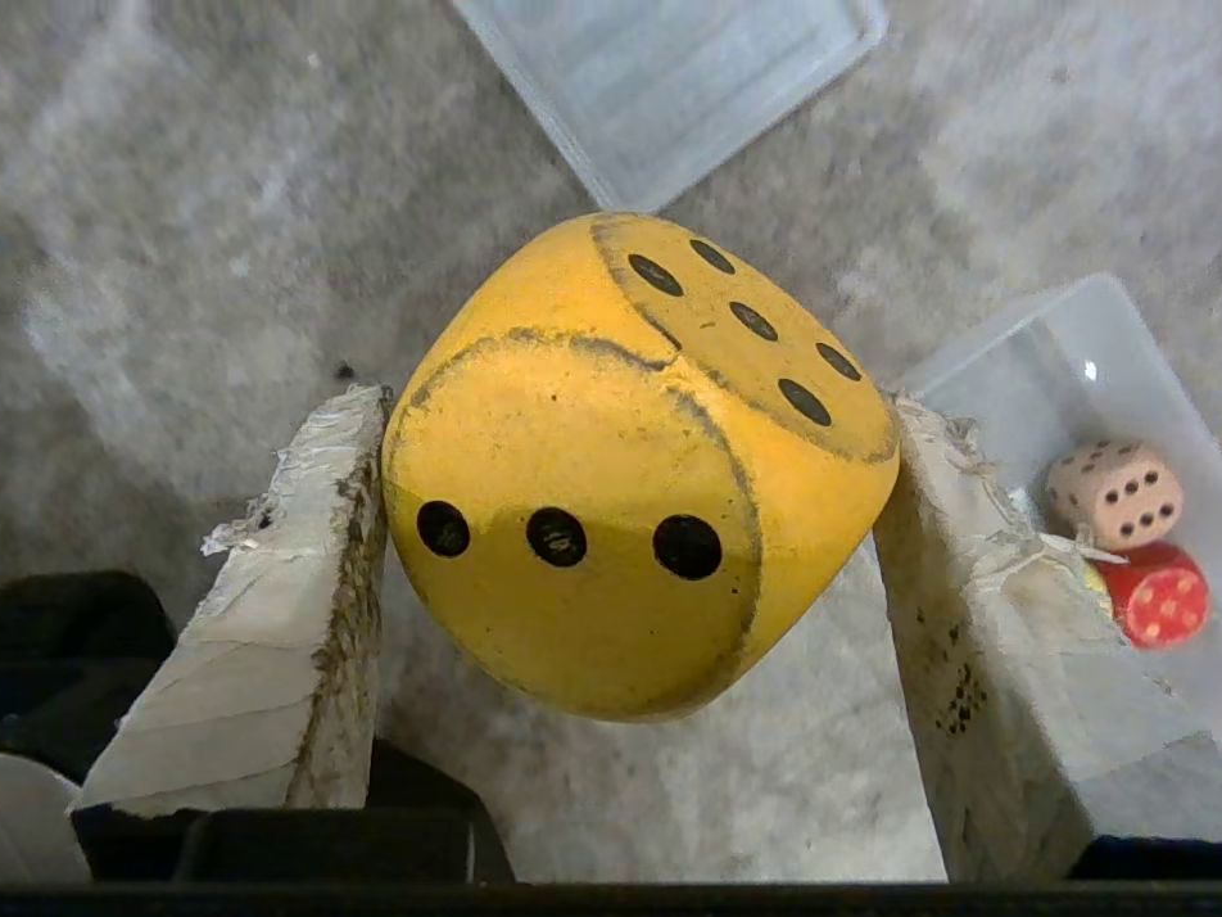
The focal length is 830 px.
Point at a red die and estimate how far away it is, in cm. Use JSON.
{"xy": [1155, 599], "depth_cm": 44.3}
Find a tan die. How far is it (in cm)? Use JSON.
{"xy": [1114, 492], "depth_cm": 44.2}
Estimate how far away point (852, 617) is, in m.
0.51
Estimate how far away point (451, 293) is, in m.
0.49
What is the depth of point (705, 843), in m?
0.55
